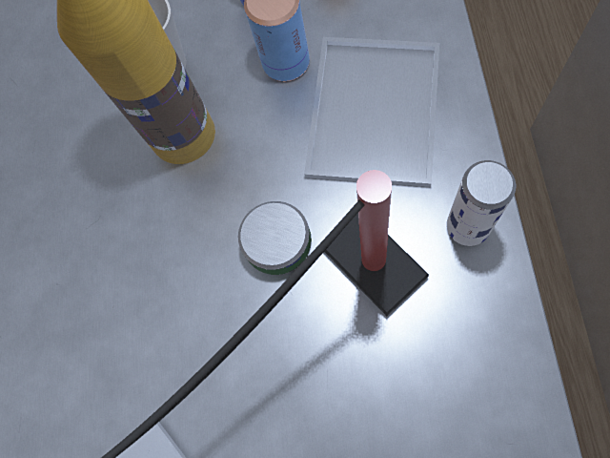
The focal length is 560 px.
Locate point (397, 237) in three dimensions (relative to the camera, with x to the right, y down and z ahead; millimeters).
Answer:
(114, 10, 674)

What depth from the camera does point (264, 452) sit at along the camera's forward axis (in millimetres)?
614

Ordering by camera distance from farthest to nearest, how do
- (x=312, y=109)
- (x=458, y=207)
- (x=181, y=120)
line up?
(x=312, y=109)
(x=181, y=120)
(x=458, y=207)

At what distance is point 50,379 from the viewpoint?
669mm

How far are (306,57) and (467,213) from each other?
32.1 cm

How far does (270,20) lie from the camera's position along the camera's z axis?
0.649m

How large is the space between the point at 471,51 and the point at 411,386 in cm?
45.2

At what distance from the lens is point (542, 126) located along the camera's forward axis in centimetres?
138.1

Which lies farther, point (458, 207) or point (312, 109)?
point (312, 109)

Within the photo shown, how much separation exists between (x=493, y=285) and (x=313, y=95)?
34.2 centimetres

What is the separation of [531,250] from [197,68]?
967 millimetres

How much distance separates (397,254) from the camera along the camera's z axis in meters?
0.652

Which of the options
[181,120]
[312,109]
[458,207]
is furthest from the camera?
[312,109]

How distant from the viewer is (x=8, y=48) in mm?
834

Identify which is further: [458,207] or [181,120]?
[181,120]

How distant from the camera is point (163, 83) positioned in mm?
592

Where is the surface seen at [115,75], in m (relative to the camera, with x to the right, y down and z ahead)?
(-0.184, -0.149, 0.553)

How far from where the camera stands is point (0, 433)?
0.655 metres

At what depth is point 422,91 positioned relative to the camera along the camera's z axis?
2.399 ft

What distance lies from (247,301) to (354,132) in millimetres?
256

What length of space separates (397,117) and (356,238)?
17.7 centimetres

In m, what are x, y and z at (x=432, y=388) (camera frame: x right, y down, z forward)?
(0.142, 0.179, 0.613)
